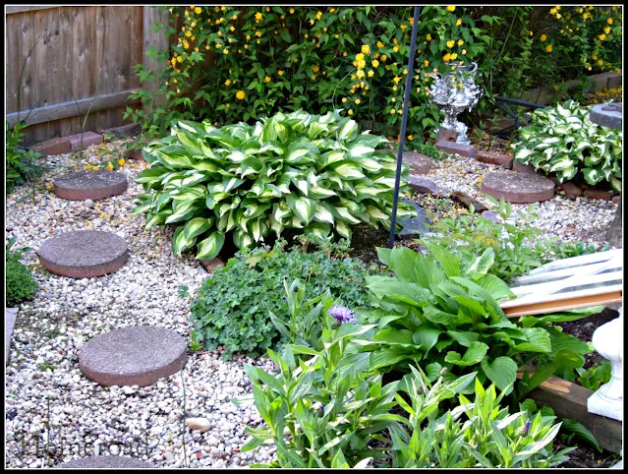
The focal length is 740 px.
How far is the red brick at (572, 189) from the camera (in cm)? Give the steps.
Endpoints: (561, 189), (581, 189)
True size: about 14.5 cm
Size in the image = 581 - 561 = 20 px
Depth = focal length * true size / size in the image = 740 * 14.5 / 20 = 536.5 cm
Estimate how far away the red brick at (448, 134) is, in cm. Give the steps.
Endpoints: (437, 134), (457, 134)
True size: about 17.4 cm
Size in the image = 457 - 437 = 20 px
Depth = focal length * true size / size in the image = 740 * 17.4 / 20 = 643.8 cm
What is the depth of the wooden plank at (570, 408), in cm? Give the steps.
Endpoints: (535, 388), (622, 448)
True size: about 38.1 cm
Size in the image = sqrt((622 - 535)^2 + (448 - 388)^2) = 106 px
Depth = focal length * true size / size in the image = 740 * 38.1 / 106 = 266.0 cm
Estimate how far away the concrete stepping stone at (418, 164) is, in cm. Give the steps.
Endpoints: (402, 155), (433, 167)
True size: about 25.1 cm
Size in the image = sqrt((433 - 402)^2 + (167 - 155)^2) = 33 px
Depth = focal length * true size / size in the image = 740 * 25.1 / 33 = 562.8 cm
